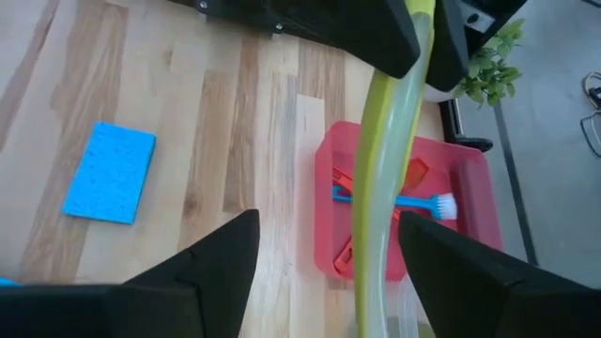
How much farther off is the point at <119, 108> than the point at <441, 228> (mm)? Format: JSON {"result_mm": 265}
